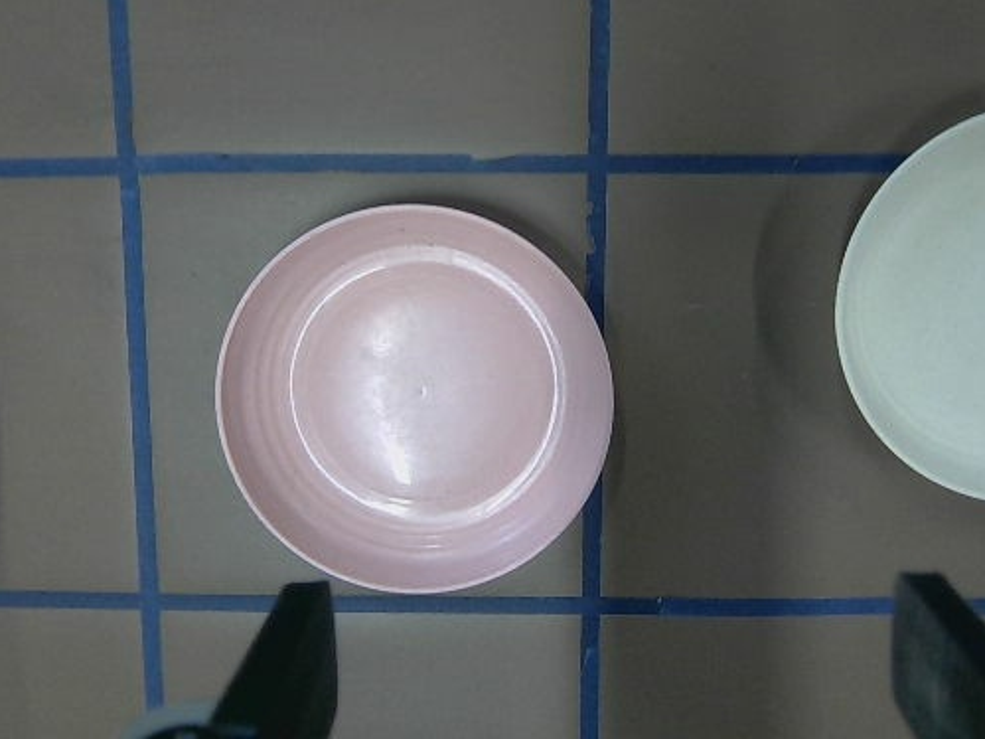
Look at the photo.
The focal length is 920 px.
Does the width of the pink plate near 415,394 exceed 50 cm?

no

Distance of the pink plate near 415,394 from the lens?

49.2 cm

